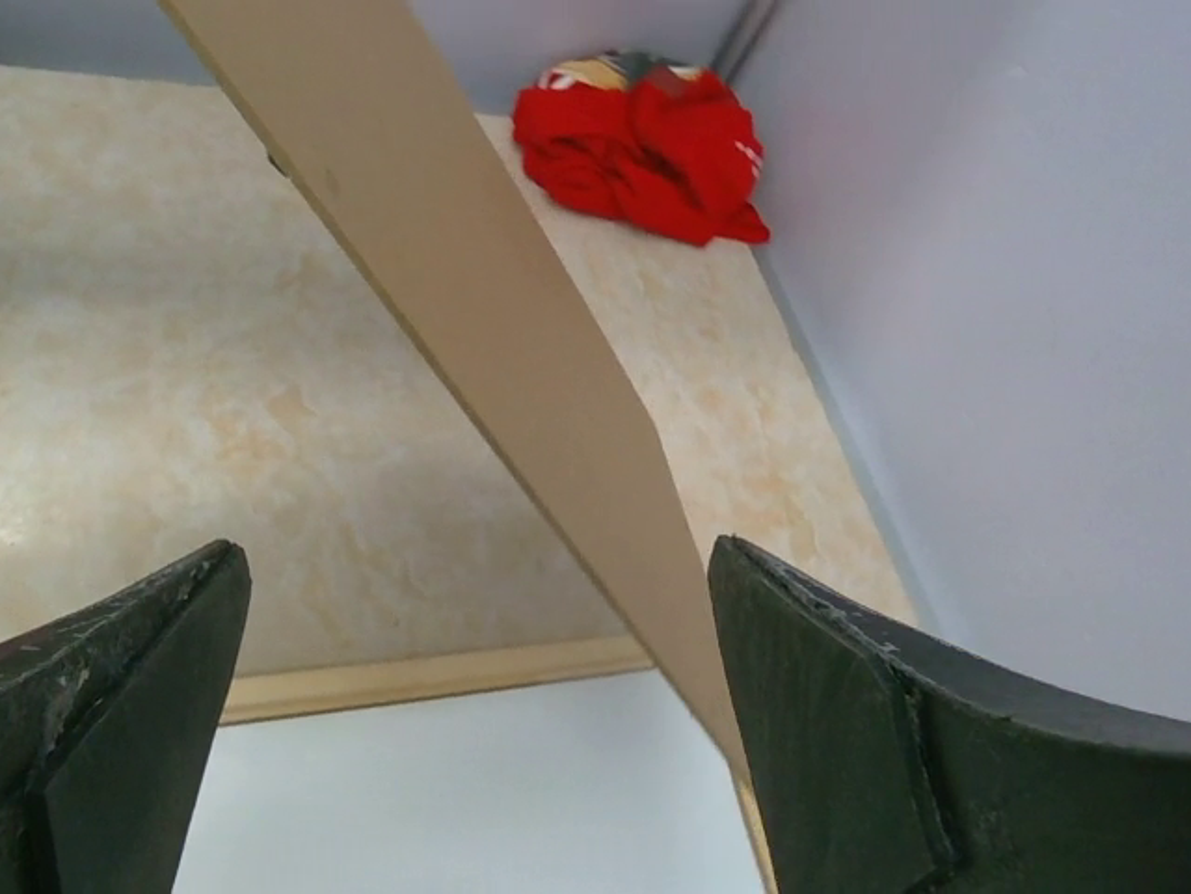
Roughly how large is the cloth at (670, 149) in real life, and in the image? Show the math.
True size ≈ 23.6 cm
Edge pixels: (517, 107), (757, 173)
Size in pixels = √((757 - 517)² + (173 - 107)²) = 249 px
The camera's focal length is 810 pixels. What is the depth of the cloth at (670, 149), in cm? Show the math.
Distance = focal length · true size / size in pixels = 810 · 23.6 / 249 = 76.8 cm
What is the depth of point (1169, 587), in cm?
49.1
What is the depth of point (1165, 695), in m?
0.49
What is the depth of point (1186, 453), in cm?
48.1
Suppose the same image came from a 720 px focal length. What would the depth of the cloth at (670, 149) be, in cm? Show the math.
Distance = focal length · true size / size in pixels = 720 · 23.6 / 249 = 68.2 cm
